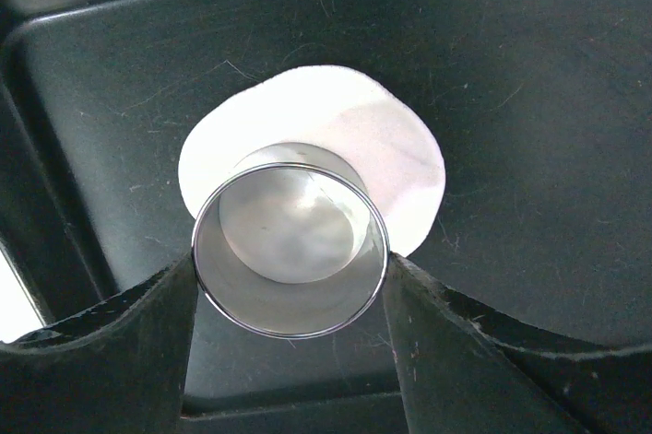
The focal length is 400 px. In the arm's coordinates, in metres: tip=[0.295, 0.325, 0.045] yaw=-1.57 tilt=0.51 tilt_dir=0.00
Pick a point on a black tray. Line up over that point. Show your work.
Black tray: at (68, 81)
Spot straight below the gripper: (291, 246)
Error right in the image ~ -0.087 m
Error up in the image ~ 0.062 m
Image right, in the arm's axes = (cos(yaw), sin(yaw)) = (cos(-1.57), sin(-1.57)) = (0.001, -1.000)
Image up, in the arm's axes = (-sin(yaw), cos(yaw)) = (1.000, 0.001)
Move = error right * image right + error up * image up = -0.087 * (0.001, -1.000) + 0.062 * (1.000, 0.001) = (0.062, 0.087) m
New position = tip + move = (0.295, 0.325) + (0.062, 0.087) = (0.357, 0.412) m
Length of the move = sqrt(0.062**2 + 0.087**2) = 0.107 m
Lined up before the move (within 0.02 m)? 0.107 >= 0.02, so no
